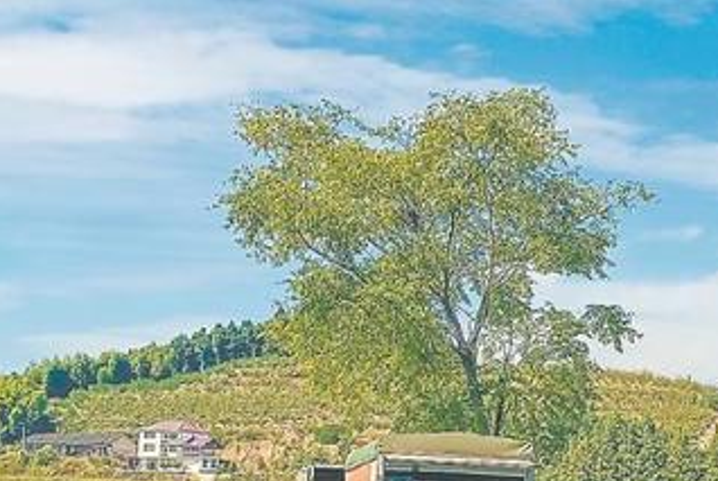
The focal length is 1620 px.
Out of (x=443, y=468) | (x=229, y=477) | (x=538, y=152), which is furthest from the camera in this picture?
(x=229, y=477)

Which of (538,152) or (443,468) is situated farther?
(538,152)

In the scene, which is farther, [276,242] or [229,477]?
[229,477]

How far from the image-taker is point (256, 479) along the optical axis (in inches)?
2738

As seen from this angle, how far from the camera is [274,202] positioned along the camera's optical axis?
36.1 m

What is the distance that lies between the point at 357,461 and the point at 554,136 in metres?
11.9

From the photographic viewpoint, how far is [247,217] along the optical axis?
37152 millimetres

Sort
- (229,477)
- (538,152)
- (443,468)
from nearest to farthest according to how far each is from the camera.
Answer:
(443,468)
(538,152)
(229,477)

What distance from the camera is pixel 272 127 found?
37623 mm

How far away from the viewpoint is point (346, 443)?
48.4 m

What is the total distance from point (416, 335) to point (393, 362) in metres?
0.76

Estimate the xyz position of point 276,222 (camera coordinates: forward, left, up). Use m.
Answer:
(36.09, 1.81, 0.40)

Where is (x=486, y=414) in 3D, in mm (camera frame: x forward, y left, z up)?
(35178, -2777, -3782)

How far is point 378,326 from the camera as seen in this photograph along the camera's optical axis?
115 ft

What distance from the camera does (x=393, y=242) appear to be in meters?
36.2

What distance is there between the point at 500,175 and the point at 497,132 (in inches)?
37.8

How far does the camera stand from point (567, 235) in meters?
35.2

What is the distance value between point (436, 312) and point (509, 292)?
1.68m

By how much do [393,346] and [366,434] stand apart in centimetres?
763

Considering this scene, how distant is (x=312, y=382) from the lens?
37.5m

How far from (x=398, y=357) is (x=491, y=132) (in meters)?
5.26

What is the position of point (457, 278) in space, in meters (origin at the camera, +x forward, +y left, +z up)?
(35.72, -2.17, -0.85)

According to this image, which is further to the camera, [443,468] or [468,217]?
[468,217]
